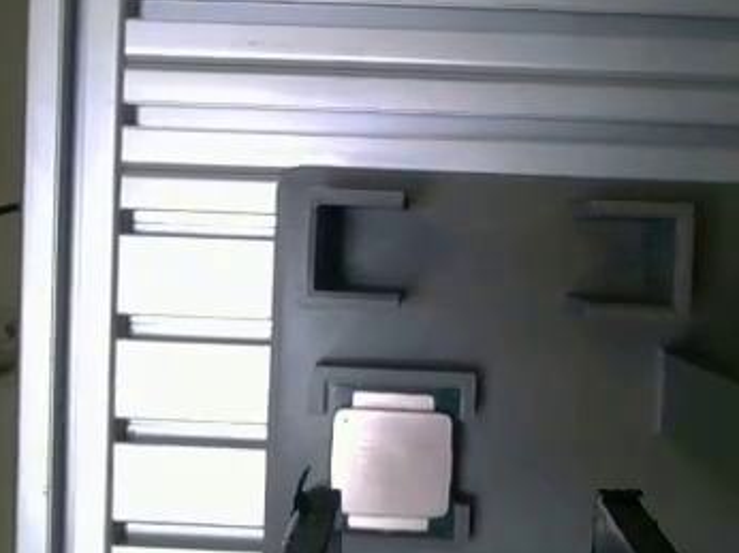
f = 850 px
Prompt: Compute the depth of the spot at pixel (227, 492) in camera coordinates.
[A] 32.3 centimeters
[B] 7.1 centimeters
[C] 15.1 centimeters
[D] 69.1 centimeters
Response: [A]

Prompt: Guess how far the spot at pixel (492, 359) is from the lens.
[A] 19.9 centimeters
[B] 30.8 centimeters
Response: [B]

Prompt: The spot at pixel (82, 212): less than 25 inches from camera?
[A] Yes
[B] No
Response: [A]

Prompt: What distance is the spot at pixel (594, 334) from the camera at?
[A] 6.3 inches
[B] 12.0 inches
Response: [B]

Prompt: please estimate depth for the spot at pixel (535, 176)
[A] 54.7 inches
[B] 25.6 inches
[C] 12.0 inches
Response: [C]

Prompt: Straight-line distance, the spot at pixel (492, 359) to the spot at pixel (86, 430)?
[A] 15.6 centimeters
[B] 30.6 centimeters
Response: [A]

